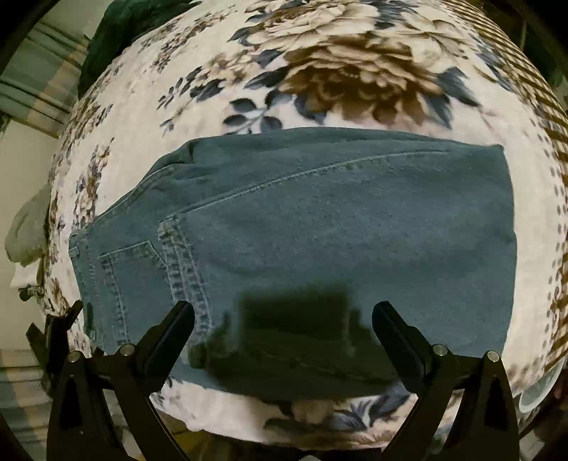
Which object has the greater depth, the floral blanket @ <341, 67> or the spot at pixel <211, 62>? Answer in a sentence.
In this photo, of the floral blanket @ <341, 67> and the spot at pixel <211, 62>, the more distant one is the spot at pixel <211, 62>.
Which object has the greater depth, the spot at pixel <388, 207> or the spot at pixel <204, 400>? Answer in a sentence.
In this photo, of the spot at pixel <388, 207> and the spot at pixel <204, 400>, the more distant one is the spot at pixel <204, 400>.
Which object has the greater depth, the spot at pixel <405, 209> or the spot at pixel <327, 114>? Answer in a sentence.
In this photo, of the spot at pixel <405, 209> and the spot at pixel <327, 114>, the more distant one is the spot at pixel <327, 114>.
